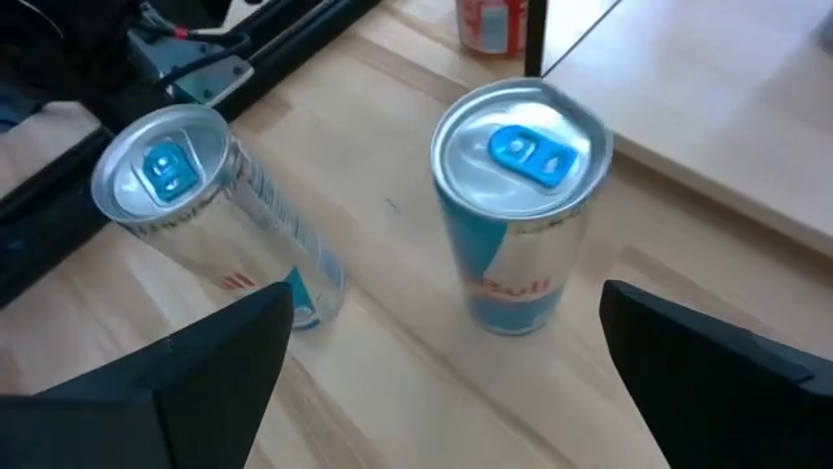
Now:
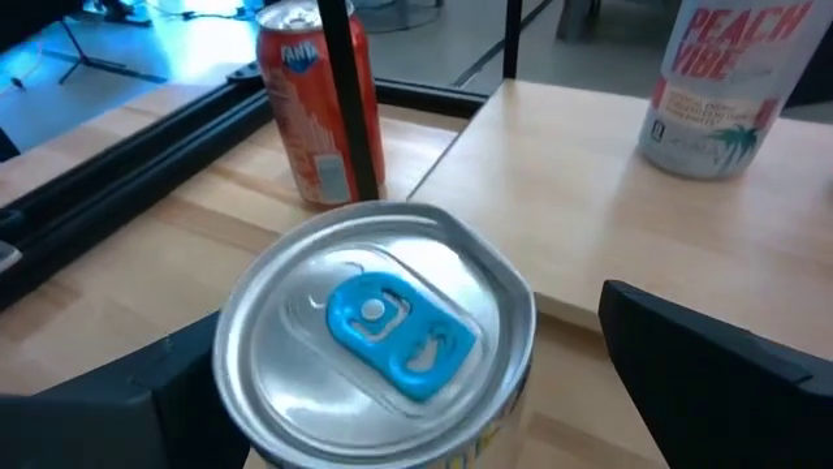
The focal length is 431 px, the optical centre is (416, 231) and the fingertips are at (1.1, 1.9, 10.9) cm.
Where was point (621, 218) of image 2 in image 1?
[766, 98]
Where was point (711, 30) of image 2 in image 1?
out of view
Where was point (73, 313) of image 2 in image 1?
[289, 119]
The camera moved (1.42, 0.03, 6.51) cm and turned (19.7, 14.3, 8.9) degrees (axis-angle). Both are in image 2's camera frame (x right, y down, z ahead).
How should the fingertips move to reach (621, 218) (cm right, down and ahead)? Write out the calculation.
In image 1: (766, 98)
Lens distortion: small, but the parallax is too slight for a reliable depth
Depth by eye ≈ 22.1 cm
Right of the camera = (x − centre x) × depth / focal length = (621 − 416) × 22.1 / 431 = 10.5 cm
Down from the camera = (y − centre y) × depth / focal length = (218 − 231) × 22.1 / 431 = -0.7 cm
Offset = (right, down, depth) − fingertips = (10.5, -0.7, 22.1) − (1.1, 1.9, 10.9) = (9.4, -2.6, 11.2) cm
Would the fingertips close on that exact spot? no
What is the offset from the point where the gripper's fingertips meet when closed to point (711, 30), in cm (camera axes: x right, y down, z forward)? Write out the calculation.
In image 1: out of view, so can't triangulate
Depth by eye ≈ 18.7 cm
Right of the camera ≈ 13.0 cm
Down from the camera ≈ -8.8 cm
Offset = (right, down, depth) − fingertips = (13.0, -8.8, 18.7) − (1.1, 1.9, 10.9) = (11.9, -10.7, 7.8) cm
Would the fingertips close on that exact spot? no
